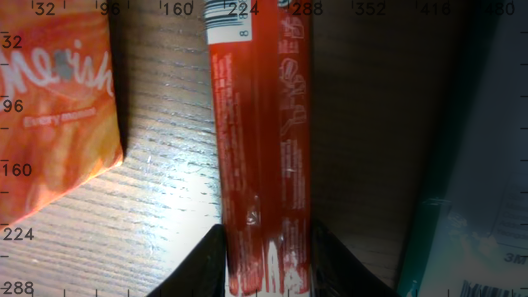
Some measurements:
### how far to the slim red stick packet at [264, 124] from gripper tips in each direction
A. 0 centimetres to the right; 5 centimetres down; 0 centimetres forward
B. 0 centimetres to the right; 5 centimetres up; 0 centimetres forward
B

